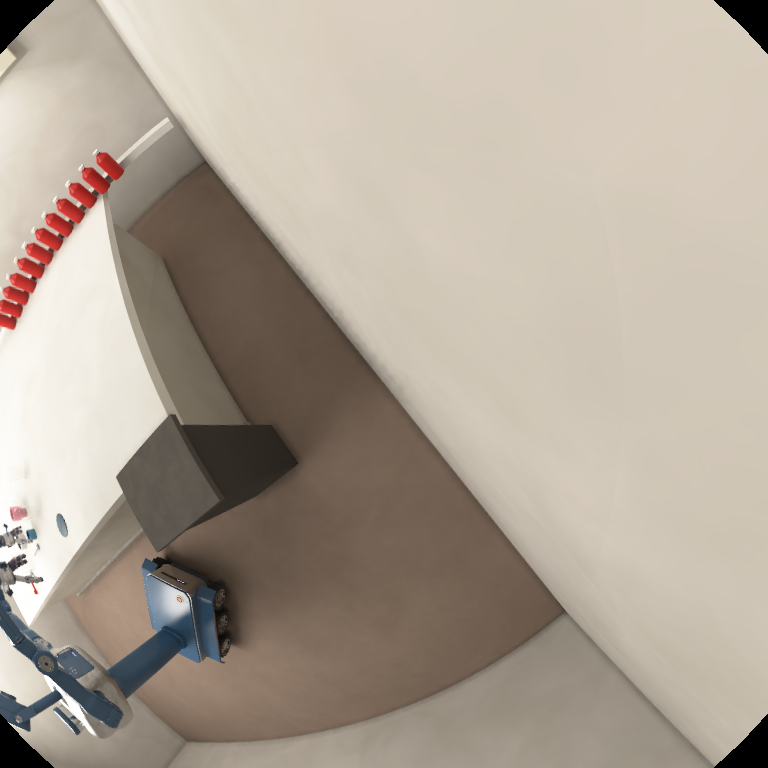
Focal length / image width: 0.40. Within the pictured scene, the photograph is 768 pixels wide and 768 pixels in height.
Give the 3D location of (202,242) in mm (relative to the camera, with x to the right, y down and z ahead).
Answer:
(-1156, -901, 1559)

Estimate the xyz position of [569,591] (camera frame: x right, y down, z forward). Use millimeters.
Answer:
(441, 493, 512)

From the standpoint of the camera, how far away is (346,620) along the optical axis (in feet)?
4.12

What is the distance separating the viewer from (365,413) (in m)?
1.39

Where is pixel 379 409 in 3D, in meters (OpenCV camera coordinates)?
(-0.021, 0.116, 1.386)

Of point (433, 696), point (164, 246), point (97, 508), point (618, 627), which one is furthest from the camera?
point (164, 246)

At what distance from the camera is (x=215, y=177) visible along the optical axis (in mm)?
1638

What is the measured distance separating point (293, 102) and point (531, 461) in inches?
11.44

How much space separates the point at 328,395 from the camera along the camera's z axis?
1.40 meters

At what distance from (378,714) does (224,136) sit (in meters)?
2.69

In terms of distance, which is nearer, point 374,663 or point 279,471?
point 279,471

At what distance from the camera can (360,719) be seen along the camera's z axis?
1.13 meters

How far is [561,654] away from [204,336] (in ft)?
8.45

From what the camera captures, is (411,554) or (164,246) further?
(164,246)

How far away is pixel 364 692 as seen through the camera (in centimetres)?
117.4

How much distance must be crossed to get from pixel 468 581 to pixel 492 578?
4.98 inches

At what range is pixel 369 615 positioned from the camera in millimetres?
1256

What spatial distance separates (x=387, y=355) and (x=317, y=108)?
1.546ft

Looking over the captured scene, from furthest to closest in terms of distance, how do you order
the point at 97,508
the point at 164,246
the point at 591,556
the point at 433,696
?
the point at 164,246
the point at 433,696
the point at 97,508
the point at 591,556

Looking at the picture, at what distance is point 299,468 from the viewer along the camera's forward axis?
1.37 meters

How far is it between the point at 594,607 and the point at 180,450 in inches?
38.71

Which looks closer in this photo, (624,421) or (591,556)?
(624,421)

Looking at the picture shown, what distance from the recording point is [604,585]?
22.0 centimetres
